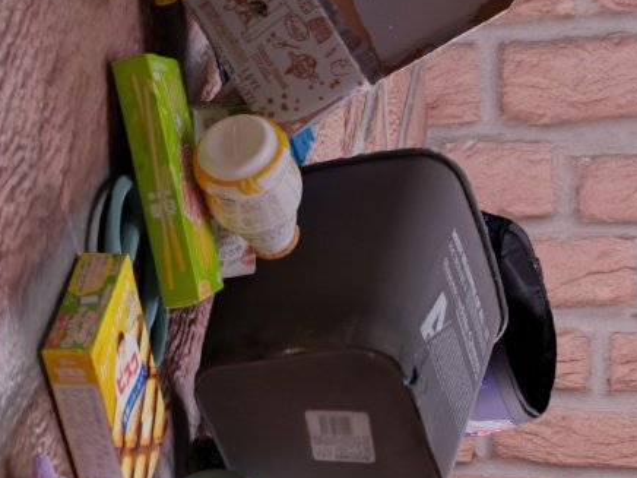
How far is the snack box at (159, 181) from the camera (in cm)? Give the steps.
Edges: (141, 53), (195, 305)
Actual size parallel to the image plane ≈ 16.4 cm
Apparent size = √((195 − 141)² + (305 − 53)²) = 258 px
Focal length ≈ 1340 px
Depth = focal length × actual size / apparent size = 1340 × 16.4 / 258 = 85.2 cm
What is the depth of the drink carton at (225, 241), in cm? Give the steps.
Edges: (211, 102), (233, 278)
Actual size parallel to the image plane ≈ 12.4 cm
Apparent size = √((233 − 211)² + (278 − 102)²) = 177 px
Depth = focal length × actual size / apparent size = 1340 × 12.4 / 177 = 93.9 cm
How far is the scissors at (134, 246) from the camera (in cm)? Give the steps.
Edges: (112, 179), (159, 365)
Actual size parallel to the image plane ≈ 12.4 cm
Apparent size = √((159 − 112)² + (365 − 179)²) = 192 px
Depth = focal length × actual size / apparent size = 1340 × 12.4 / 192 = 86.5 cm
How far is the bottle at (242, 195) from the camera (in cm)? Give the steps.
Edges: (259, 114), (259, 258)
Actual size parallel to the image plane ≈ 9.4 cm
Apparent size = 258 − 114 = 144 px
Depth = focal length × actual size / apparent size = 1340 × 9.4 / 144 = 87.5 cm
